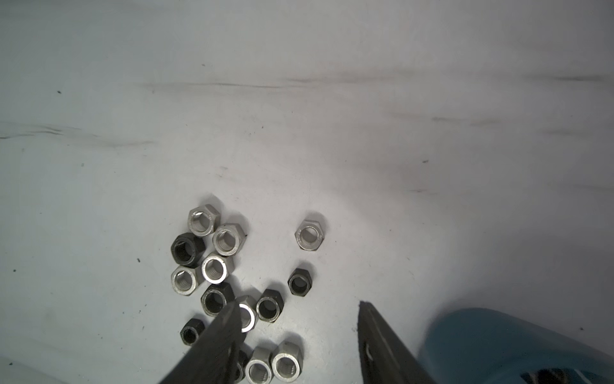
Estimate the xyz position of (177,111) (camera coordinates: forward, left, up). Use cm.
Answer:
(19.0, 11.0, 6.6)

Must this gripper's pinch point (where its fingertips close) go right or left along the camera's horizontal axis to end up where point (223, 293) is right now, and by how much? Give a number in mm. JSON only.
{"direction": "left", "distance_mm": 65}

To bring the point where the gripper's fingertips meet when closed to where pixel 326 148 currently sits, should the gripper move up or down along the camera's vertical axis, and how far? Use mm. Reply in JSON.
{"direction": "up", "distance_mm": 83}

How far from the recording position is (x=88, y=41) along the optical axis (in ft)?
0.651

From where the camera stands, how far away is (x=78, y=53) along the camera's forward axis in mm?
200

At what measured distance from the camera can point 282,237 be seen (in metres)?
0.181

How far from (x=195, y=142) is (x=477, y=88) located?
0.753 ft

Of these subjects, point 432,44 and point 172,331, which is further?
point 172,331

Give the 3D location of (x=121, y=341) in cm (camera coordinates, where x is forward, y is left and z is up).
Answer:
(20.2, 17.1, -13.1)

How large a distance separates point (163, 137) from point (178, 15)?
3.92 inches

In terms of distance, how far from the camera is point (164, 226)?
194mm

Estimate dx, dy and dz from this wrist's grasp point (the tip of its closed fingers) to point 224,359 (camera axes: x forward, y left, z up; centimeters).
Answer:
(-1.9, 2.8, -0.5)

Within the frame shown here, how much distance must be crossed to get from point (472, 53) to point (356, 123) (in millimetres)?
97

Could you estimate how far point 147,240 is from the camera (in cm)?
19.6

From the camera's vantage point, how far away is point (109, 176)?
0.199m

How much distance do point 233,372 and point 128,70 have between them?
241mm

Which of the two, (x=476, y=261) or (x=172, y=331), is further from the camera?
(x=172, y=331)

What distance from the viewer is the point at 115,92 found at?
0.644 feet

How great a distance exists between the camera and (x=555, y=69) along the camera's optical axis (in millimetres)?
155

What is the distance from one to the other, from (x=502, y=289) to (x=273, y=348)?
0.187 metres

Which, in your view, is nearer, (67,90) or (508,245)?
(508,245)

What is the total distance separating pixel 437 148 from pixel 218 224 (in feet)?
0.612

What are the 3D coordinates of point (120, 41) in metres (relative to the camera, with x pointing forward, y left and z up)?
(0.195, 0.165, 0.127)

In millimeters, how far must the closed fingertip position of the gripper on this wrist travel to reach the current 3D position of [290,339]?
111

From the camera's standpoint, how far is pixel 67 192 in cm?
20.5
